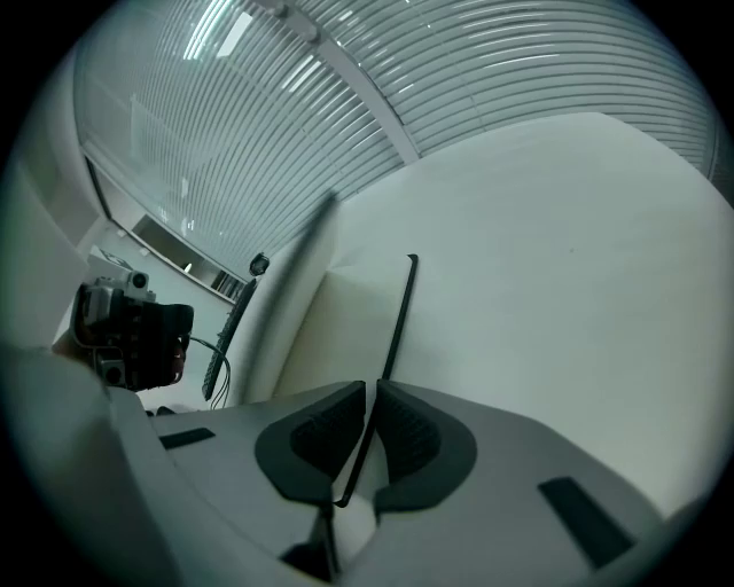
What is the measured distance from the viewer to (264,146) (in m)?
0.331

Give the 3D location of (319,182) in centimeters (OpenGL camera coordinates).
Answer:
(-12.9, 29.6, -41.2)

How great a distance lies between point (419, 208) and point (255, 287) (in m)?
0.616

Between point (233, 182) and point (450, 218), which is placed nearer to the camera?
point (450, 218)

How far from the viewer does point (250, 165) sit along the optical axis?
1.237 ft

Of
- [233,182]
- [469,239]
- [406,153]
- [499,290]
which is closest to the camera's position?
[499,290]

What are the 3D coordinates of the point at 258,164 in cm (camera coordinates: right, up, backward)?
(-30.7, 36.3, -37.5)

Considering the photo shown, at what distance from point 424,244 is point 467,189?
98 mm

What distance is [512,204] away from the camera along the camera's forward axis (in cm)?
12.8

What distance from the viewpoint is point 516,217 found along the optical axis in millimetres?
120

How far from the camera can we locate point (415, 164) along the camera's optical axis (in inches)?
11.67

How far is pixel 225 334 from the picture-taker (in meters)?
0.479

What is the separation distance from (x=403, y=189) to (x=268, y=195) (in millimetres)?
437

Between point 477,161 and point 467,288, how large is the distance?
0.716 ft

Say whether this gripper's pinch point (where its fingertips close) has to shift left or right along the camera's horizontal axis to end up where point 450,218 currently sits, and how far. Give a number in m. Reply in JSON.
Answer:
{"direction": "right", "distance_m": 0.098}

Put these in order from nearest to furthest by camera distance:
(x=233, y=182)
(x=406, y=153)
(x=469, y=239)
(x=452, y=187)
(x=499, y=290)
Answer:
(x=499, y=290), (x=469, y=239), (x=452, y=187), (x=406, y=153), (x=233, y=182)

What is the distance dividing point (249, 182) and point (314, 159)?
0.812 ft

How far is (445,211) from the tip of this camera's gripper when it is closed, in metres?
0.192

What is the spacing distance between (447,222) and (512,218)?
2.57 inches

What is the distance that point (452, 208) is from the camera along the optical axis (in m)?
0.178

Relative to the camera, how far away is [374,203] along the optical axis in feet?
1.000

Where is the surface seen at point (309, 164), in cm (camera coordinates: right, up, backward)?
(-14.9, 32.9, -37.2)

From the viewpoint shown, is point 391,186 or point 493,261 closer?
point 493,261

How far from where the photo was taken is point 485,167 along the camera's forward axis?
17.6 centimetres

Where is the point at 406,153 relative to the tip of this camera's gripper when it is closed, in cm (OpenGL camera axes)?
(8.8, 34.3, -19.1)

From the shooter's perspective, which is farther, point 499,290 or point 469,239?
point 469,239
